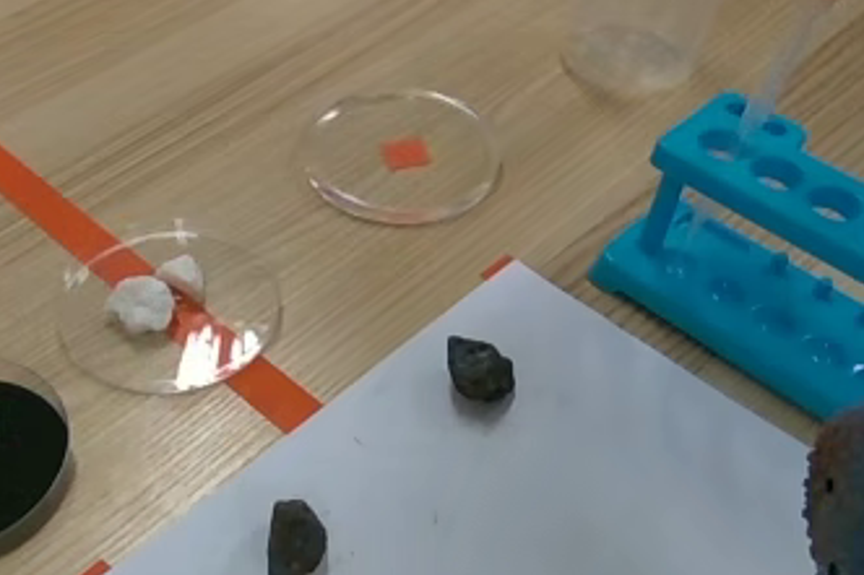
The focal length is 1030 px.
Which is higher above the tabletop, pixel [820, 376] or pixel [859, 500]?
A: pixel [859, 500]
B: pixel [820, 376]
A
